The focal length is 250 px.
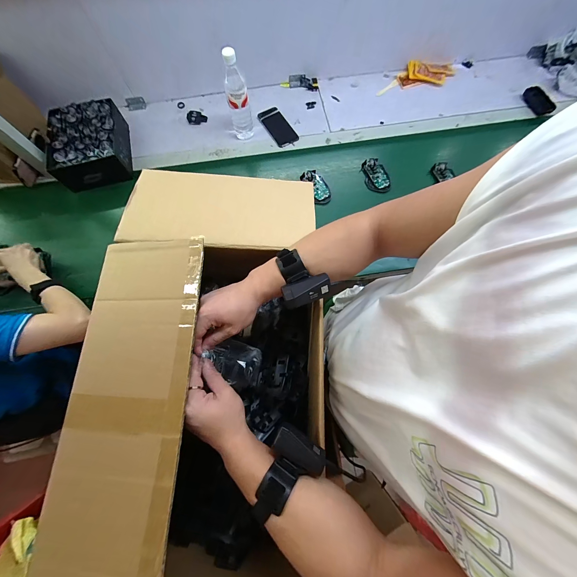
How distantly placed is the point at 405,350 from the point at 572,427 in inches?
5.46

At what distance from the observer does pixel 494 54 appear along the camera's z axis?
840 millimetres

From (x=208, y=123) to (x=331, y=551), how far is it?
1050 millimetres

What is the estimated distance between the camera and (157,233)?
1.641 ft

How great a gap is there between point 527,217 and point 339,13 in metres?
0.832

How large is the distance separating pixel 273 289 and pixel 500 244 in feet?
0.852

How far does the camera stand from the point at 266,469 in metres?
0.309

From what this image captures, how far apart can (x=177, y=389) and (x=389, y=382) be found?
26.4 cm

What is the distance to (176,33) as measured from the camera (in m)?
0.777

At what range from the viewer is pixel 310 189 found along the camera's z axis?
519 mm

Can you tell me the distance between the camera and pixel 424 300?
242 millimetres

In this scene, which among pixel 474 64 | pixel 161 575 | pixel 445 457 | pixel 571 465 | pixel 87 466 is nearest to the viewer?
pixel 571 465

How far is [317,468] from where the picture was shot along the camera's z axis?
0.311 m

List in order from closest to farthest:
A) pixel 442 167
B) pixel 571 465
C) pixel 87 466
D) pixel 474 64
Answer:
pixel 571 465 < pixel 87 466 < pixel 442 167 < pixel 474 64

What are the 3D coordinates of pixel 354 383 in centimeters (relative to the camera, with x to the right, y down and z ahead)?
(8.7, 12.6, 32.5)

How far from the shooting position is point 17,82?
73.1cm

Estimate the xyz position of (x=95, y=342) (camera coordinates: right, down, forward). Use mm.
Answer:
(-287, 80, 367)

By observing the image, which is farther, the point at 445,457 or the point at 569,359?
the point at 445,457

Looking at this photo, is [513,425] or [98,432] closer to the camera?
[513,425]

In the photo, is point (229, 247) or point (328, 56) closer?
point (229, 247)

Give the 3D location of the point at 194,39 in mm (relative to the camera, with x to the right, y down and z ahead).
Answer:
(-302, -802, 793)

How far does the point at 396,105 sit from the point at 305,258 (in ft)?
2.629

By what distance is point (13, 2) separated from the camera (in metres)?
0.612
